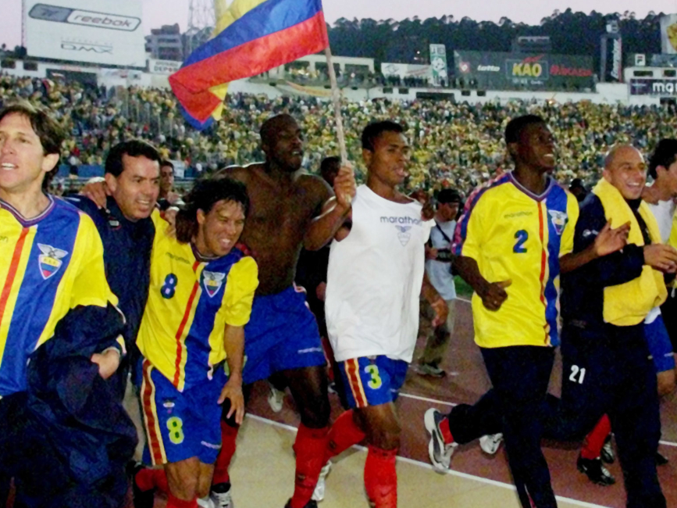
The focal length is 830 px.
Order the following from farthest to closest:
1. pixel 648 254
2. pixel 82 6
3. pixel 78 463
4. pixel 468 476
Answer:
pixel 82 6 > pixel 468 476 > pixel 648 254 > pixel 78 463

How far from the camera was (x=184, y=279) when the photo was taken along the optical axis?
4187mm

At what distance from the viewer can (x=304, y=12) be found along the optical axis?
5.12 metres

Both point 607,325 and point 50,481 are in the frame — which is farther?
point 607,325

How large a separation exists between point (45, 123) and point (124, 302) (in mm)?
1326

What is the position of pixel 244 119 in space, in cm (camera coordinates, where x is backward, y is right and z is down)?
(-3319, -377, -537)

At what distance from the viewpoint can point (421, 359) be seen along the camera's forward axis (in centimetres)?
898

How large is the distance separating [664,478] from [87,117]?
24.6 metres

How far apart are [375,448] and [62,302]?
2.12 m

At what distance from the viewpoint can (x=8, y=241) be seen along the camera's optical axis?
111 inches

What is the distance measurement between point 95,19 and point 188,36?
3971mm

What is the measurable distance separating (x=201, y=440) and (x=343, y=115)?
117ft

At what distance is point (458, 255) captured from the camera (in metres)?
4.72

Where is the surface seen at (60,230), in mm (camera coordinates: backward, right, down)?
(-2935, -983, -82)

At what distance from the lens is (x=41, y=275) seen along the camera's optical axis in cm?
286

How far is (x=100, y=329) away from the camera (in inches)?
117

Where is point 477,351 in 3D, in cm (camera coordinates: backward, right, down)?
(-1041, 173, 121)

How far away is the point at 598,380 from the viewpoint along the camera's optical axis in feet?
14.2

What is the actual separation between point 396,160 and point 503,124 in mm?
41869

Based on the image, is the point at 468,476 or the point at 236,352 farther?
the point at 468,476

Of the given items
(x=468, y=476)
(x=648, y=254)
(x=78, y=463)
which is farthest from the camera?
(x=468, y=476)

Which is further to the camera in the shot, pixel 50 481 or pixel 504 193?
pixel 504 193

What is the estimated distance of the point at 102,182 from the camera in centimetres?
431
